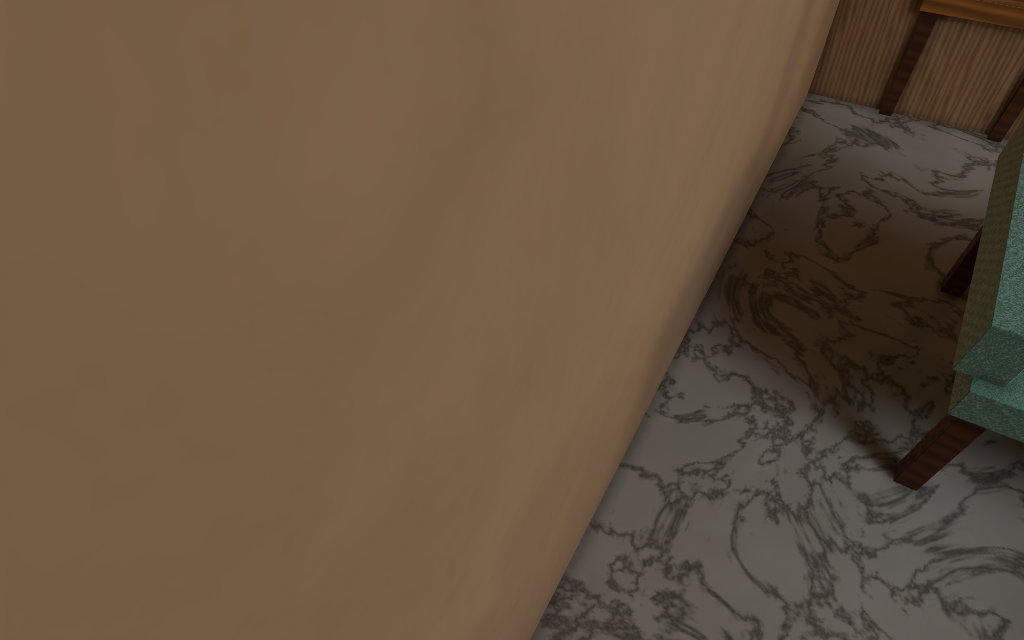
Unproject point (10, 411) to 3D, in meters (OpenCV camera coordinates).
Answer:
(-0.179, 0.033, 0.226)

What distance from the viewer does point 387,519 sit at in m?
0.548

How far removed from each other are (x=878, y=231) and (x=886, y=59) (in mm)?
793

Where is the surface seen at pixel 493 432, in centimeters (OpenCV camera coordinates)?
(-2.1, 12.7, 71.4)

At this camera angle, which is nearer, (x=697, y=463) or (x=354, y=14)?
(x=354, y=14)

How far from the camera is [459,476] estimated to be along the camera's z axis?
67.0 centimetres

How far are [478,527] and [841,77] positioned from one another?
2.711 m

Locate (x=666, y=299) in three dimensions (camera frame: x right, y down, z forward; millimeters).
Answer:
(356, -47, 1462)

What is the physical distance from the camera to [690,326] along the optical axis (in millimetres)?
2114

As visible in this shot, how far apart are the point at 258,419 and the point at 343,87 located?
0.594ft

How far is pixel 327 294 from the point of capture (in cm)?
36.0

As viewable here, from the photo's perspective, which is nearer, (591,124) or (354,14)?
(354,14)

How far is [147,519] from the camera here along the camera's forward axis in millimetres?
303

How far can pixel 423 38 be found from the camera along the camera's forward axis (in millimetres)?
350

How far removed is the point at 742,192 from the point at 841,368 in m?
0.631

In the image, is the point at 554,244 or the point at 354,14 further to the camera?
the point at 554,244

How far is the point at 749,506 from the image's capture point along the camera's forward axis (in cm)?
174.2

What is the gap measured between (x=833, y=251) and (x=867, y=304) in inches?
9.67

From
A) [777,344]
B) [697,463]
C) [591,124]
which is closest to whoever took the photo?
[591,124]

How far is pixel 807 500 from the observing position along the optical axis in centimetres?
174.1

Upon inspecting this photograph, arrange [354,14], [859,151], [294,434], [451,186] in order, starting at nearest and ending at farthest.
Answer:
[354,14]
[294,434]
[451,186]
[859,151]

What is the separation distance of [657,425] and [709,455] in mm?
169

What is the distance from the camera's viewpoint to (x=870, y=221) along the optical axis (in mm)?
2337
